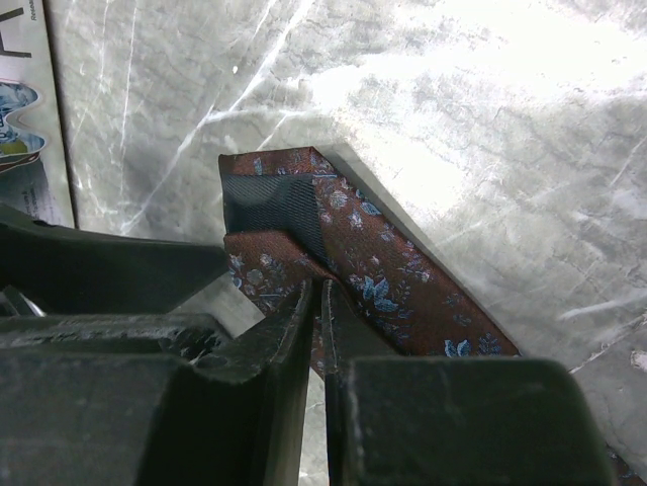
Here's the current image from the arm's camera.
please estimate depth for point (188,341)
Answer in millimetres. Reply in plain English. In this image, the depth of point (188,341) is roughly 116 millimetres.
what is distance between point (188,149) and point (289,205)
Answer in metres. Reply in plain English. The Euclidean distance from point (188,149) to point (289,205) measures 0.07 metres.
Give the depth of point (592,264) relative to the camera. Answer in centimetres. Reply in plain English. In this image, the depth of point (592,264) is roughly 11 centimetres.
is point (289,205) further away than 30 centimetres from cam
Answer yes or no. no
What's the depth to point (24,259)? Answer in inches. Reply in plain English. The range from the camera to point (24,259) is 6 inches.
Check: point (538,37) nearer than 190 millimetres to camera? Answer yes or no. yes
